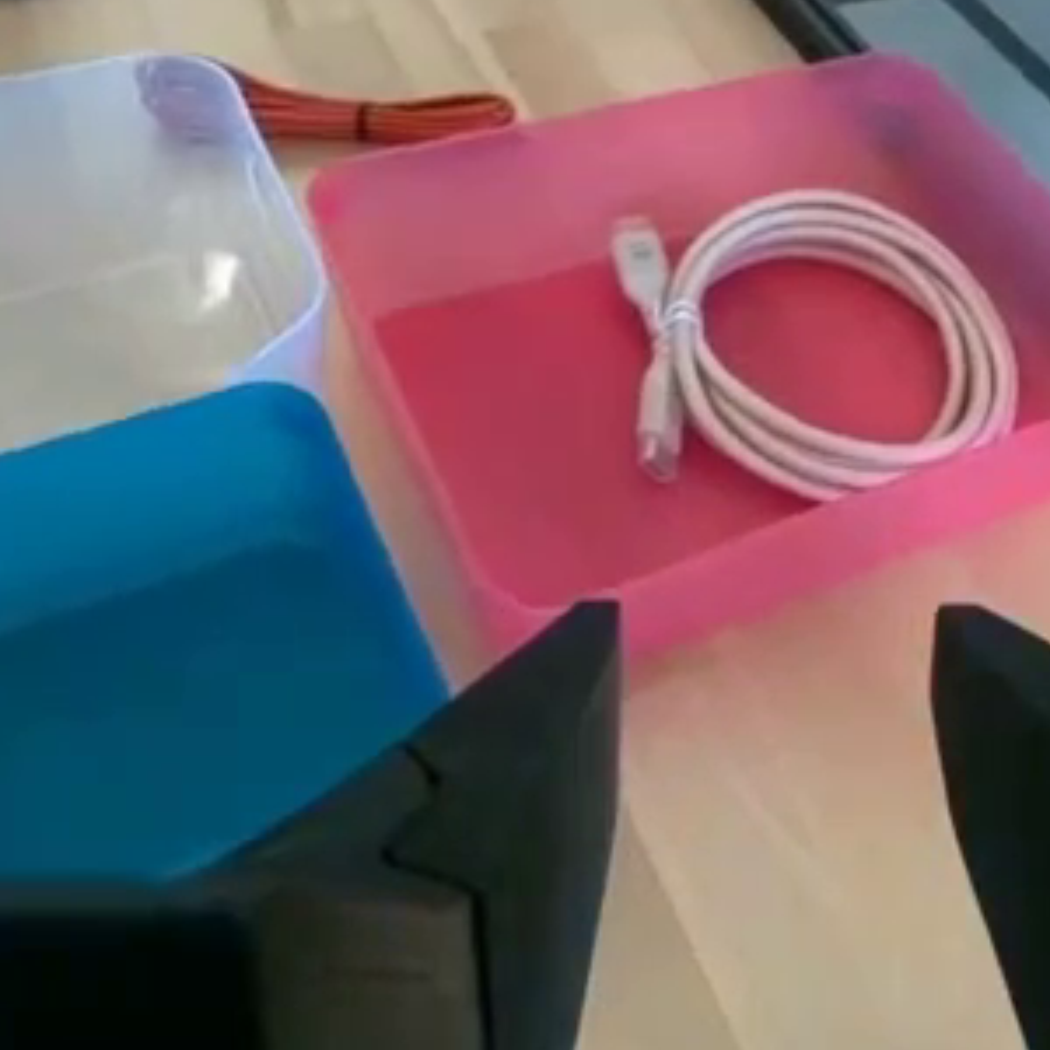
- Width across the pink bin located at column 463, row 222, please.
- Roughly 258 mm.
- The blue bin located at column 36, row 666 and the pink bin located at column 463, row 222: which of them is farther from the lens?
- The pink bin.
